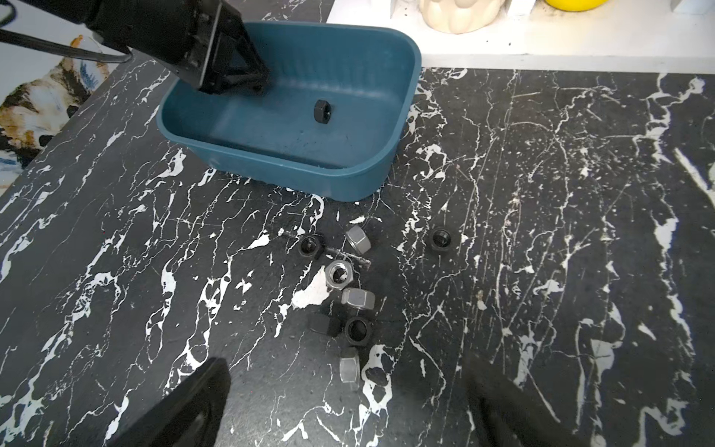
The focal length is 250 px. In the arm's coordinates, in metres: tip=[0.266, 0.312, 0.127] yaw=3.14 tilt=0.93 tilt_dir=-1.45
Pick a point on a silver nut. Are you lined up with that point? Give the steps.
Silver nut: at (348, 368)
Going straight down, the gripper lands at: (371, 363)
Gap right in the image ≈ -0.014 m
Gap up in the image ≈ -0.003 m
Image right, in the arm's axes = (cos(yaw), sin(yaw)) = (cos(3.14), sin(3.14)) = (-1.000, 0.002)
Image up, in the arm's axes = (-sin(yaw), cos(yaw)) = (-0.002, -1.000)
Move = gap right × image right + gap up × image up = -0.014 × (-1.000, 0.002) + (-0.003) × (-0.002, -1.000) = (0.014, 0.003) m
Target = tip + move = (0.266, 0.312) + (0.014, 0.003) = (0.280, 0.315) m
Distance to move = √(0.014² + 0.003²) = 0.014 m
Lined up (within 0.02 m)? 0.014 < 0.02, so yes
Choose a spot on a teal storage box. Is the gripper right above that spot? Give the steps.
Teal storage box: at (293, 174)
Going straight down, the gripper lands at: (371, 363)
Gap right in the image ≈ -0.057 m
Gap up in the image ≈ 0.133 m
Image right, in the arm's axes = (cos(yaw), sin(yaw)) = (cos(3.14), sin(3.14)) = (-1.000, 0.002)
Image up, in the arm's axes = (-sin(yaw), cos(yaw)) = (-0.002, -1.000)
Move = gap right × image right + gap up × image up = -0.057 × (-1.000, 0.002) + 0.133 × (-0.002, -1.000) = (0.057, -0.133) m
Target = tip + move = (0.266, 0.312) + (0.057, -0.133) = (0.323, 0.179) m
Distance to move = √(0.057² + (-0.133)²) = 0.145 m
Lined up (within 0.02 m)? 0.145 ≥ 0.02, so no
